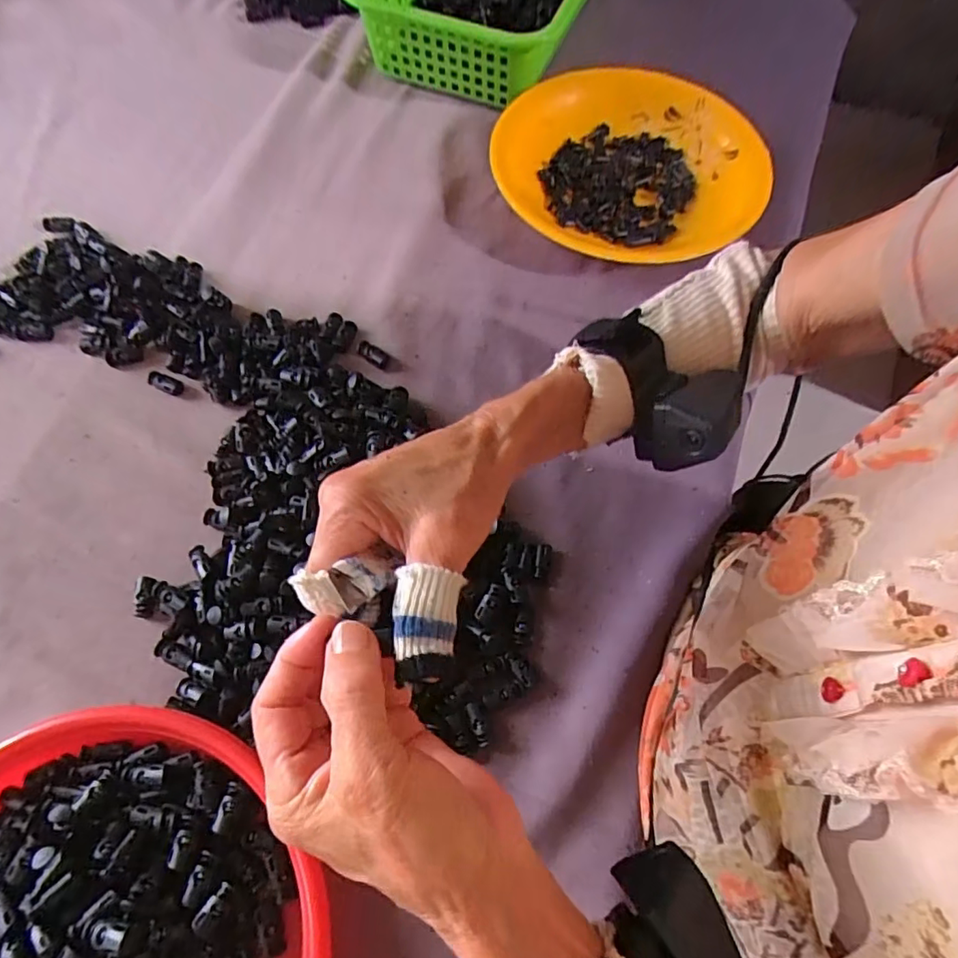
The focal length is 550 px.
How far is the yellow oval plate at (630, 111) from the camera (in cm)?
50.1
